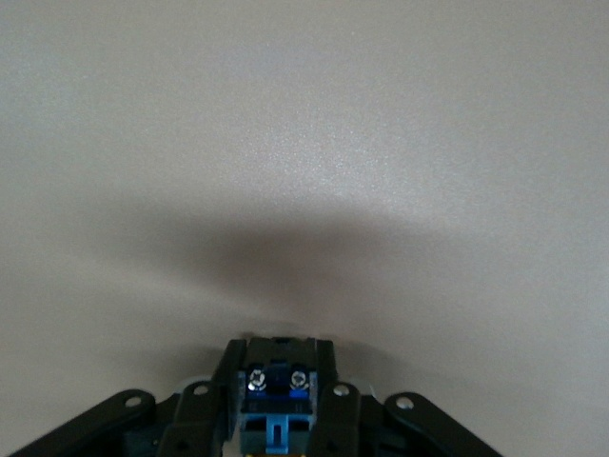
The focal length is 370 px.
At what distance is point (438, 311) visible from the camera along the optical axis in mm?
166

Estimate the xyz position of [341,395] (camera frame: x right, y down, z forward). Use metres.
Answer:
(0.011, 0.052, 0.114)

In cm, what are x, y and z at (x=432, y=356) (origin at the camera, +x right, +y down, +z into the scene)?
(5.7, 5.8, 16.7)

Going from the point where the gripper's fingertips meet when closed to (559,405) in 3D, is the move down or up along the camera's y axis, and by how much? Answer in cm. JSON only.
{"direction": "down", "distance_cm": 2.1}

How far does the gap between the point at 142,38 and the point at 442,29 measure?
13.1 cm

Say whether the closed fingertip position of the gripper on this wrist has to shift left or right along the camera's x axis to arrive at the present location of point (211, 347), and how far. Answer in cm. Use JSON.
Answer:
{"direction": "left", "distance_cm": 3.3}

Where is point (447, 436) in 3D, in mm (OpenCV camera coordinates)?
(37, 54, 95)

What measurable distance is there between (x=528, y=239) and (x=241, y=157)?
0.435ft

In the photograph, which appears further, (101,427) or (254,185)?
(254,185)

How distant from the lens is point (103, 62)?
162mm

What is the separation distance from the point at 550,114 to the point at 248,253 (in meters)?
0.15

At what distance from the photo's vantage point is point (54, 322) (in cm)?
17.1

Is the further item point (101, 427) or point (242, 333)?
point (242, 333)

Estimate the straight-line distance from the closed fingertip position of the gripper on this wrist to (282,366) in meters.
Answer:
0.03

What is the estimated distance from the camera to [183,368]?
171mm

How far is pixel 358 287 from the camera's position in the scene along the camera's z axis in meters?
0.17

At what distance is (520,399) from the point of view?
0.17 metres

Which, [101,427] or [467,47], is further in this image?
[467,47]

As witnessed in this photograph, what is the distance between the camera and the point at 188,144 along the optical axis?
0.16 metres

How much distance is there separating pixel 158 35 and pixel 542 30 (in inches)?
6.55

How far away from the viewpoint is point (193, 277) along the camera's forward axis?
0.17m

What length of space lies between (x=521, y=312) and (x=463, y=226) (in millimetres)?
48

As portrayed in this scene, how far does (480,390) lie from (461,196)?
0.294ft

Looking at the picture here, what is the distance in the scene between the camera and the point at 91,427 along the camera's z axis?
3.90 inches

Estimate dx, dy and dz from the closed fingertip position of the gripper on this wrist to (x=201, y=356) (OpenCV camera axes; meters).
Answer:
(-0.038, -0.001, 0.006)
